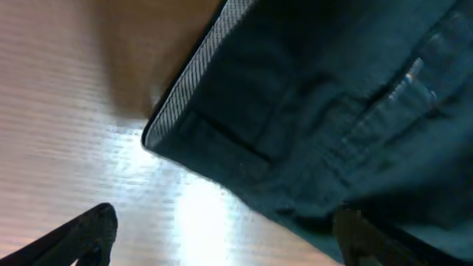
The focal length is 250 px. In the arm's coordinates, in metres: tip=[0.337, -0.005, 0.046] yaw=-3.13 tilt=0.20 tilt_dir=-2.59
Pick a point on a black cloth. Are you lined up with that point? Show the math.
Black cloth: pixel (325, 123)
Spot straight below the gripper: (208, 152)
Offset right in the image ≈ 0.071 m
Offset up in the image ≈ 0.014 m
Image right, in the arm's axes = (cos(yaw), sin(yaw)) = (cos(-3.13), sin(-3.13)) = (-1.000, -0.012)
Image up, in the arm's axes = (-sin(yaw), cos(yaw)) = (0.012, -1.000)
Move = offset right · image right + offset up · image up = 0.071 · (-1.000, -0.012) + 0.014 · (0.012, -1.000) = (-0.071, -0.015) m
Goal = tip + move = (0.337, -0.005) + (-0.071, -0.015) = (0.266, -0.020) m
Length of the move = √((-0.071)² + (-0.015)²) = 0.073 m
Lined up (within 0.02 m)? 0.073 ≥ 0.02, so no
